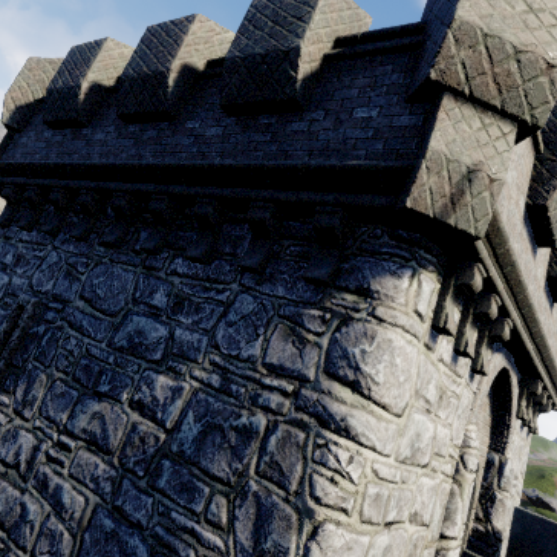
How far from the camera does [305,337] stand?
552 centimetres

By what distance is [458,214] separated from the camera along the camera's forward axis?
16.1 feet

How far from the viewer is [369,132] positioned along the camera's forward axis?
217 inches

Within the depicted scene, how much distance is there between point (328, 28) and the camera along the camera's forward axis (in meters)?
6.32

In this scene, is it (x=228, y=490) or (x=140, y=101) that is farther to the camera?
(x=140, y=101)

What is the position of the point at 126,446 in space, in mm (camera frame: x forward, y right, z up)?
(6279, -1893, -2048)

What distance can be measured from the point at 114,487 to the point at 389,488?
3.26 meters

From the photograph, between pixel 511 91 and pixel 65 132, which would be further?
pixel 65 132

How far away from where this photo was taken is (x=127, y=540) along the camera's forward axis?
18.8 ft

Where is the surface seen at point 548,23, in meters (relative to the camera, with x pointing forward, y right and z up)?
(4.98, 2.85, 2.70)

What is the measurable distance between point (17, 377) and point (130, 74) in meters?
5.33

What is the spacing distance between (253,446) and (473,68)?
4556 mm

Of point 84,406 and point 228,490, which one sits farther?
point 84,406

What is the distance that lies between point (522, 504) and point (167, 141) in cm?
6665

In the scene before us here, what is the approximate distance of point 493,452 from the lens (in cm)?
992

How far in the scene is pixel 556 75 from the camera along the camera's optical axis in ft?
16.2

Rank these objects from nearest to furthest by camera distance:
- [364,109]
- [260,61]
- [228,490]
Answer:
1. [228,490]
2. [364,109]
3. [260,61]

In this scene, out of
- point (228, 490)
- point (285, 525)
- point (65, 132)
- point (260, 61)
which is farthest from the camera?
point (65, 132)

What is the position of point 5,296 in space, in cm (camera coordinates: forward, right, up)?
(923, -515, -29)

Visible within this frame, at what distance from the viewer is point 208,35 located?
790 centimetres

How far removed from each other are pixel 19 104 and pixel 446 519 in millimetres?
11583

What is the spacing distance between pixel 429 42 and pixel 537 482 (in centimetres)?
7327

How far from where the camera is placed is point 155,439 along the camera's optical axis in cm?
608
